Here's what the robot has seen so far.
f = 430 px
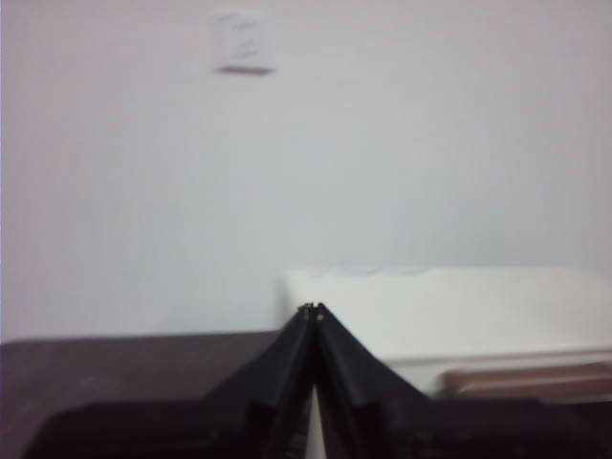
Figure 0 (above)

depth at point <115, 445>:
5 cm
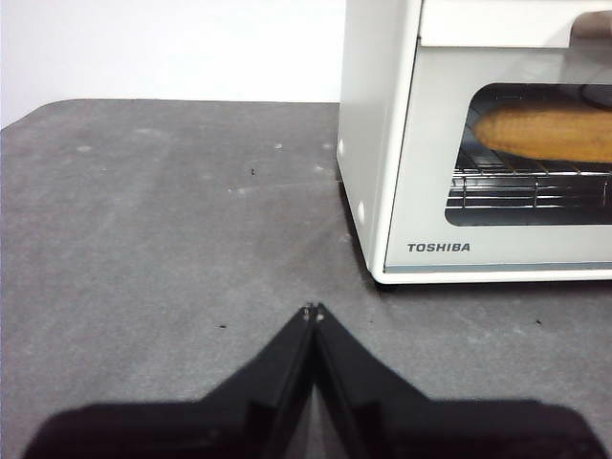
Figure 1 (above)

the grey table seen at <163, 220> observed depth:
40 cm
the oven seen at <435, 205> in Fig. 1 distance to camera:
26 cm
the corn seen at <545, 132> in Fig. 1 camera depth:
24 cm
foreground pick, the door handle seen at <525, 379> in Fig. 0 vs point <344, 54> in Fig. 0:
the door handle seen at <525, 379> in Fig. 0
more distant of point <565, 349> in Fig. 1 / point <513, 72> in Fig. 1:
point <565, 349> in Fig. 1
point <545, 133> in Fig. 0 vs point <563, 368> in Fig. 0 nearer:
point <563, 368> in Fig. 0
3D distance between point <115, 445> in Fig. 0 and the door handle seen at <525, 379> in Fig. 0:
29 cm
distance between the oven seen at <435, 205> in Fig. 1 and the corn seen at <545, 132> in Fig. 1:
7 cm
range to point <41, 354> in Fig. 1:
26 cm
